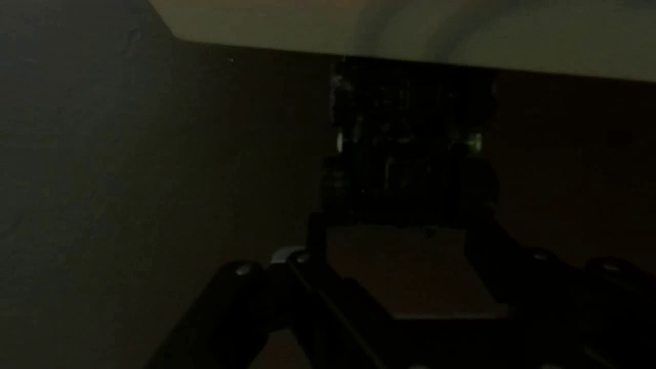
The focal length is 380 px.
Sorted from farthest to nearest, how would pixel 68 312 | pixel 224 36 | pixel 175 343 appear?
pixel 68 312, pixel 224 36, pixel 175 343

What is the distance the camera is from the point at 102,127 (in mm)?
173

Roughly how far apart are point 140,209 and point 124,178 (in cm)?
1.6

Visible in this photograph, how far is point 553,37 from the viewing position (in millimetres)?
113

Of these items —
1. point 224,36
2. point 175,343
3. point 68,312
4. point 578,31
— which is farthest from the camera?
point 68,312

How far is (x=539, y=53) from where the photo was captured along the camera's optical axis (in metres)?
0.121

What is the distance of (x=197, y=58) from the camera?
186mm

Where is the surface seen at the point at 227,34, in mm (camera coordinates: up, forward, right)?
(55, 136, -37)

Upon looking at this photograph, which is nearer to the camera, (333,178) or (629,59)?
(629,59)

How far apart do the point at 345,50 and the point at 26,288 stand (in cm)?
16.8

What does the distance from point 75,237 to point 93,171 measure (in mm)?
31

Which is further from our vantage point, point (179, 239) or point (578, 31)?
point (179, 239)

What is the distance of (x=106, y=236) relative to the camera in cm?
17.3

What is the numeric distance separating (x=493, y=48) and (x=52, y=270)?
198mm

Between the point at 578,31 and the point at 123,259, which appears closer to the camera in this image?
the point at 578,31

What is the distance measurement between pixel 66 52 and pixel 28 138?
0.137 feet

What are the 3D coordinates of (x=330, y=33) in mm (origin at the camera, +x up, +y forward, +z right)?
(51, 126, 0)

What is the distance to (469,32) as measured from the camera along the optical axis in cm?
11.6

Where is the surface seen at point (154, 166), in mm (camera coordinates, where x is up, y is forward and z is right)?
(9, 179, -84)

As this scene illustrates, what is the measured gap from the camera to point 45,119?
16.7 centimetres

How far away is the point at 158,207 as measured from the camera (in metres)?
0.179

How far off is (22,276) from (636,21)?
0.240 metres

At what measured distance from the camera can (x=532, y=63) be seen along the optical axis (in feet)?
0.410
